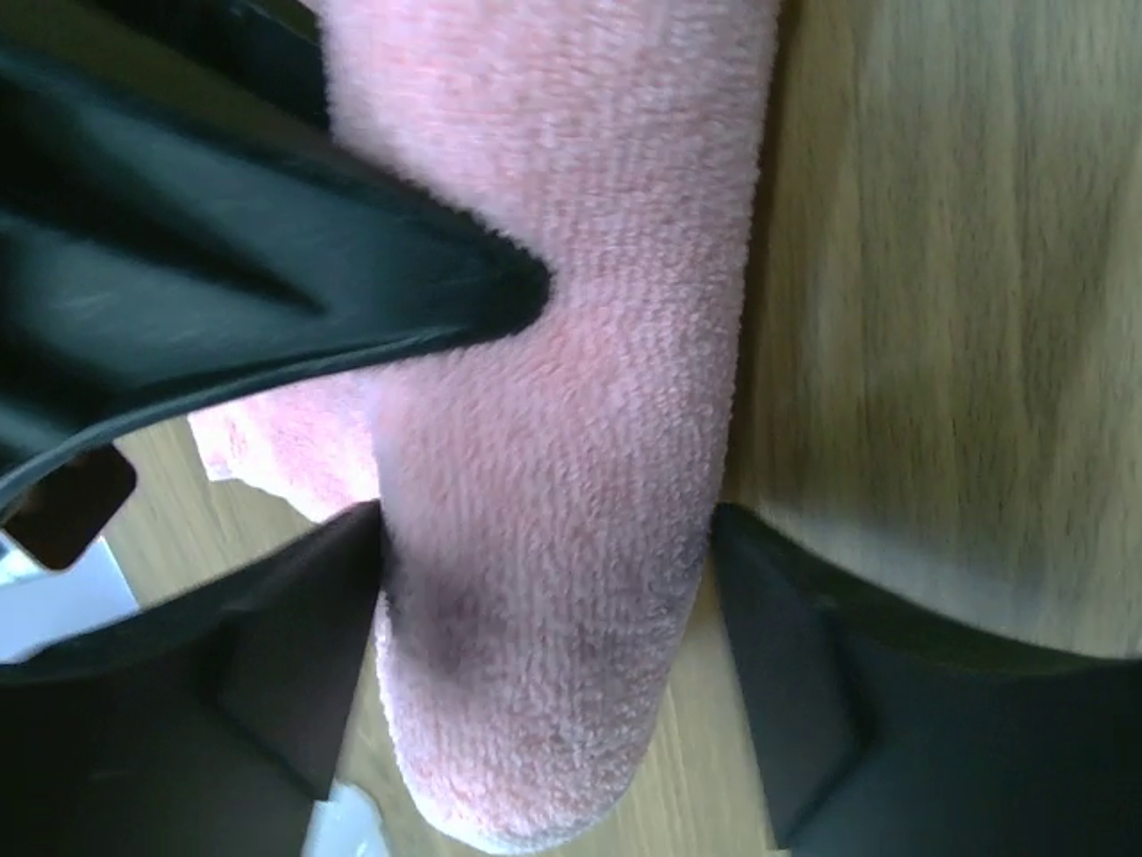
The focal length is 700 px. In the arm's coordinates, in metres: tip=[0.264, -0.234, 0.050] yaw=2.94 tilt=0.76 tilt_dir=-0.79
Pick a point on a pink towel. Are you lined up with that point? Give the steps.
Pink towel: pixel (548, 459)
Going straight down, the gripper lands at: (548, 514)
Gap right in the image ≈ 0.013 m
Gap up in the image ≈ 0.025 m
Image right, in the arm's axes = (cos(yaw), sin(yaw)) = (cos(2.94), sin(2.94)) = (-0.980, 0.200)
Image up, in the arm's axes = (-sin(yaw), cos(yaw)) = (-0.200, -0.980)
Move = gap right * image right + gap up * image up = 0.013 * (-0.980, 0.200) + 0.025 * (-0.200, -0.980) = (-0.018, -0.022) m
Target = tip + move = (0.264, -0.234) + (-0.018, -0.022) = (0.246, -0.256) m
Length of the move = sqrt((-0.018)^2 + (-0.022)^2) = 0.028 m
Lined up (within 0.02 m)? 0.028 >= 0.02, so no
